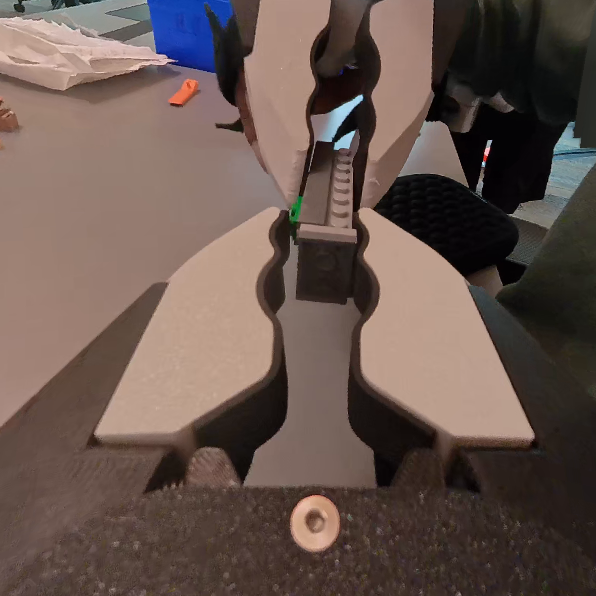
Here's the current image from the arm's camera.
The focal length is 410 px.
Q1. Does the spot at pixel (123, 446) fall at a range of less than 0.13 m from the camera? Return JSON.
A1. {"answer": true}

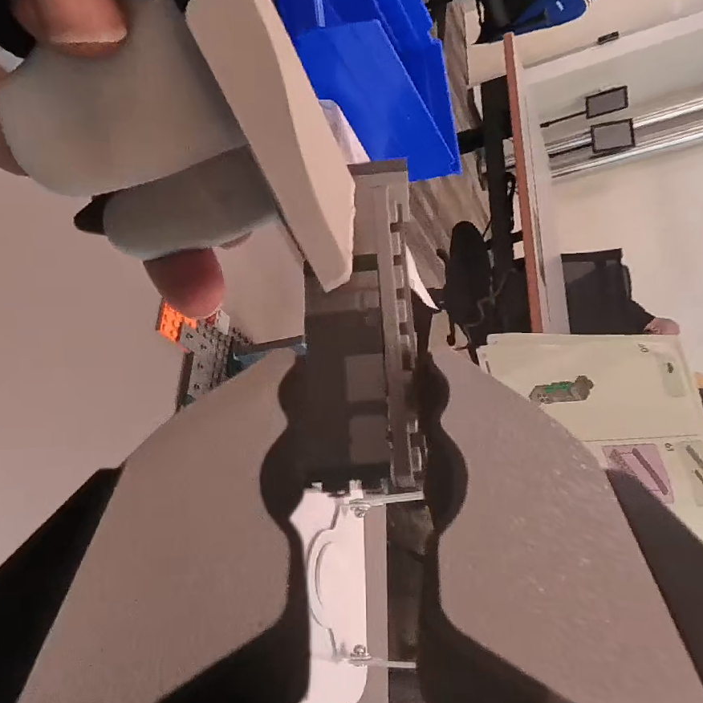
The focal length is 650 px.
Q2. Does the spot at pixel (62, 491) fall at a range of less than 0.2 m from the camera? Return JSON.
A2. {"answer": false}

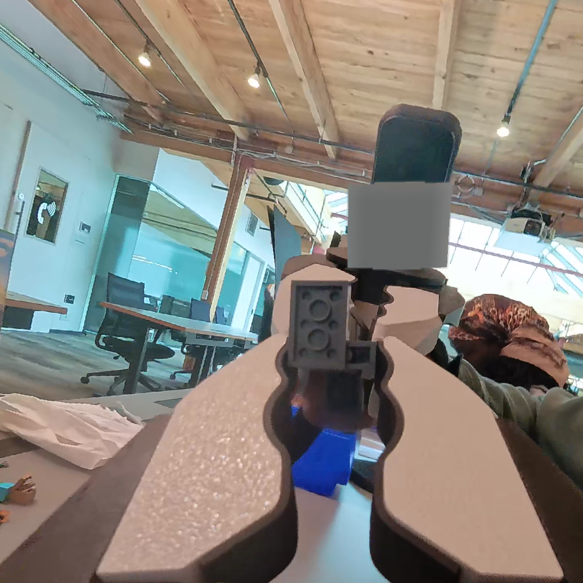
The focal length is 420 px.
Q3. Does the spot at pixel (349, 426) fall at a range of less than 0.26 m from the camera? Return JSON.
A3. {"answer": true}

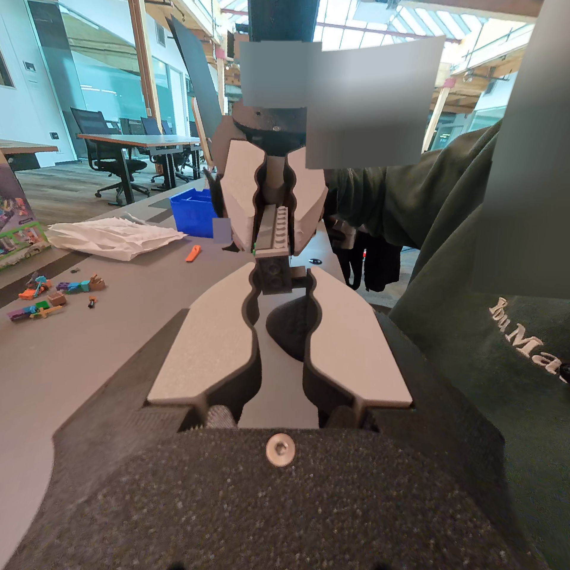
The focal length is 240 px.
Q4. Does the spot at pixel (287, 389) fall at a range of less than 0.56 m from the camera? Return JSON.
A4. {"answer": true}

